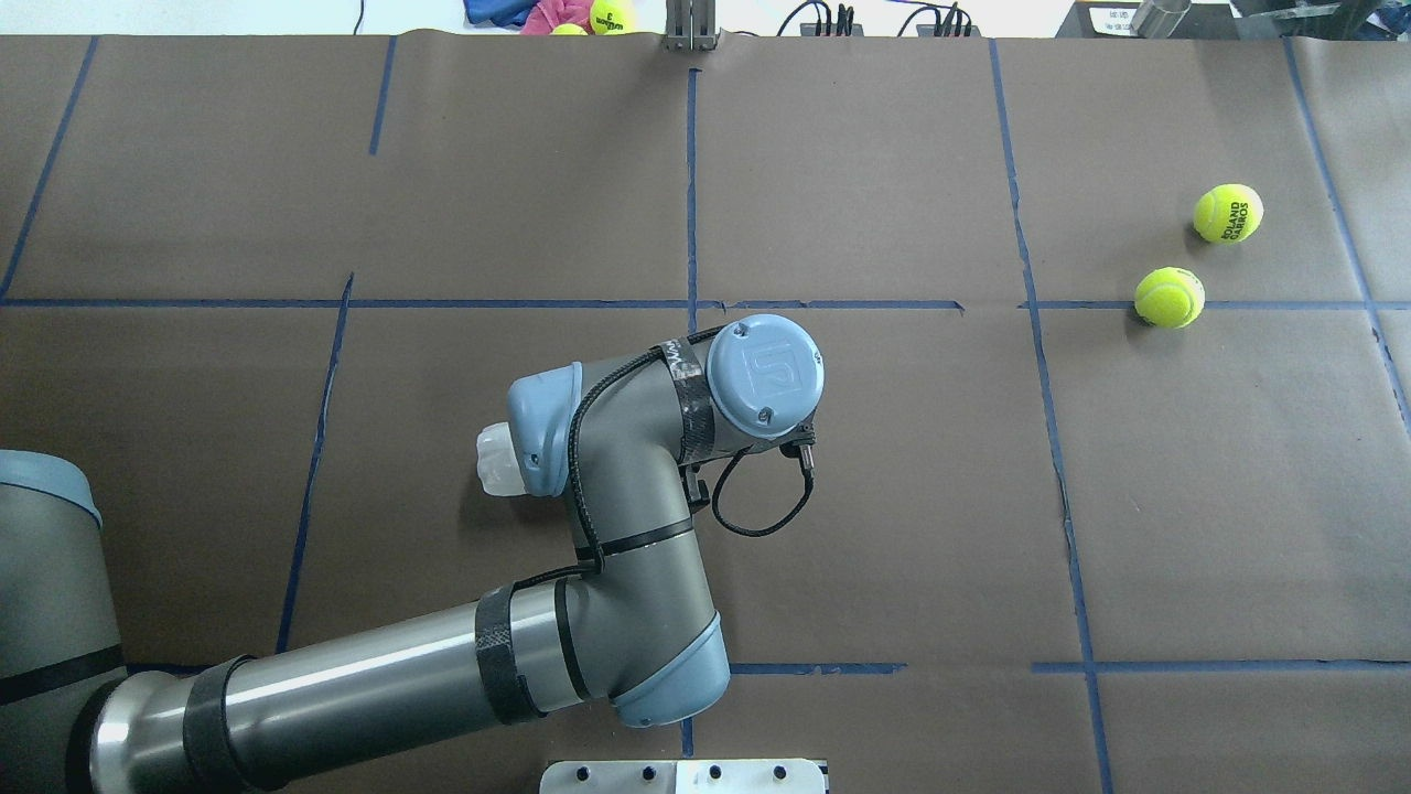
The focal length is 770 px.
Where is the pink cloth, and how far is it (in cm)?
(547, 14), 115.9 cm
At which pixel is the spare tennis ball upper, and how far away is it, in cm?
(606, 17), 112.4 cm
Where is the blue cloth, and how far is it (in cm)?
(510, 13), 117.1 cm
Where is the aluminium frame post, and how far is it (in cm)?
(689, 24), 99.0 cm
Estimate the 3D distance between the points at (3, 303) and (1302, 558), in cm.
145.4
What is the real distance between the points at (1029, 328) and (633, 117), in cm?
55.4
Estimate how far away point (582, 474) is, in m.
0.458
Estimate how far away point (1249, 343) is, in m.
0.882
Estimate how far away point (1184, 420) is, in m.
0.851
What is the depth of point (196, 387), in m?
0.854
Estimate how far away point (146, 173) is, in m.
0.949
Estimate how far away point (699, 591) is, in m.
0.464
